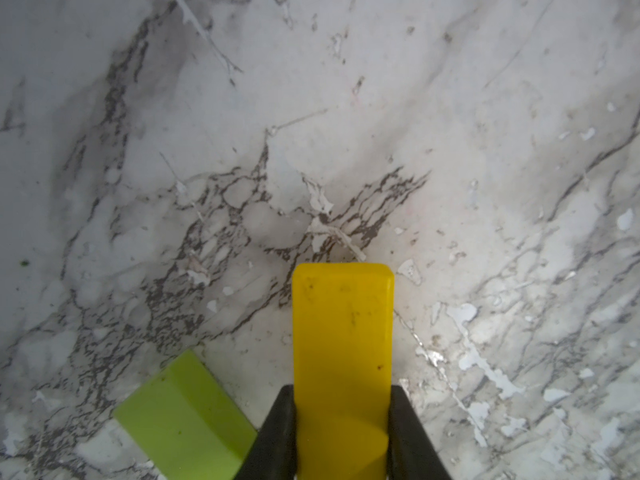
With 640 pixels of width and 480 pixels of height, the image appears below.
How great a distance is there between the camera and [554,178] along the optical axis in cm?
9.0

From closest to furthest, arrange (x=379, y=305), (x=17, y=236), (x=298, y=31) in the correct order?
(x=379, y=305), (x=298, y=31), (x=17, y=236)

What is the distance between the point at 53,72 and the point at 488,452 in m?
0.22

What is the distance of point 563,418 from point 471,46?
0.14 meters

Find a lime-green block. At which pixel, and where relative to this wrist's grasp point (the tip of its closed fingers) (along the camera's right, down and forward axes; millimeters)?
[185, 415], offset (-55, 8, 7)

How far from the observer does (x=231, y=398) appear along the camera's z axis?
11.7 cm

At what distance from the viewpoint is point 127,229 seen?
110mm

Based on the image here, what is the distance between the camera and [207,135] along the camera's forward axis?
4.00 inches

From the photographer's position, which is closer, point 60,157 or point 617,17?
point 617,17

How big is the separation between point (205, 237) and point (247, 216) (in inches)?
0.74

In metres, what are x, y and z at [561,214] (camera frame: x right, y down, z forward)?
(0.087, -0.009, 0.092)

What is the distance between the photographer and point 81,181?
0.11 meters

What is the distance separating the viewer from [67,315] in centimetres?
11.8

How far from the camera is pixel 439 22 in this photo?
88 mm

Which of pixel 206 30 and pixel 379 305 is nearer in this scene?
pixel 379 305

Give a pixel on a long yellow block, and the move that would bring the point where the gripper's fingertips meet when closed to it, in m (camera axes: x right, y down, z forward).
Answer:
(343, 332), offset (0.000, -0.029, -0.024)

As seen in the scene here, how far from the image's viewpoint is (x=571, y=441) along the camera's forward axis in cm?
10.3

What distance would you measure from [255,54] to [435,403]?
142 mm

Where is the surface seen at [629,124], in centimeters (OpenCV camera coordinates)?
(10.5, -3.7, 8.5)
